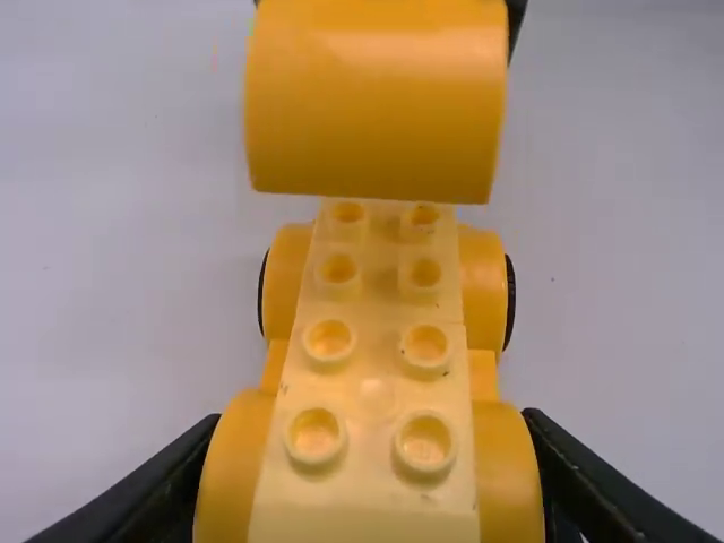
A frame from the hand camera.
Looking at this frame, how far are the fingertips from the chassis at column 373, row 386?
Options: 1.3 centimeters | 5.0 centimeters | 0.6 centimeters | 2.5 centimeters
2.5 centimeters

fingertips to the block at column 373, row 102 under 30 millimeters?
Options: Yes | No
No

